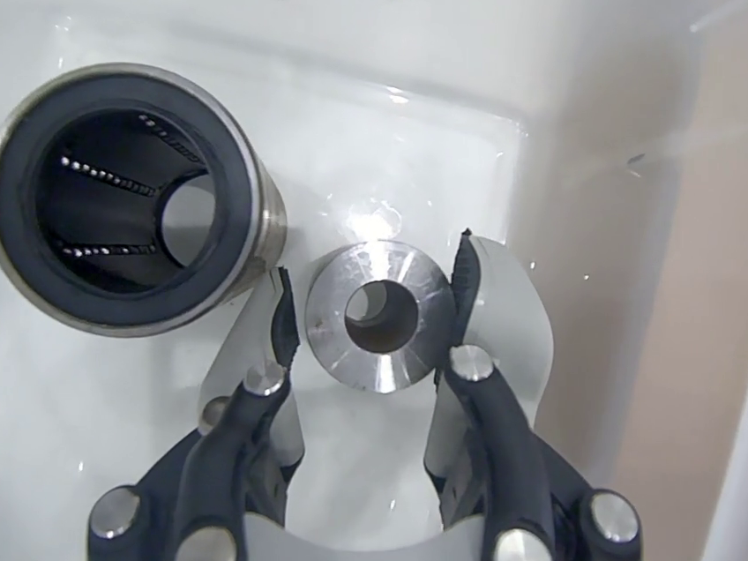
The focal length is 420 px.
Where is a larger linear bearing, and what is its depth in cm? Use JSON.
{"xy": [258, 212], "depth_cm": 8.4}
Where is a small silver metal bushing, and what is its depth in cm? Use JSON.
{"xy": [419, 290], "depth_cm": 10.3}
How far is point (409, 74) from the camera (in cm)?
14.7
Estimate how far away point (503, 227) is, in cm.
16.2
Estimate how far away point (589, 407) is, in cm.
10.9
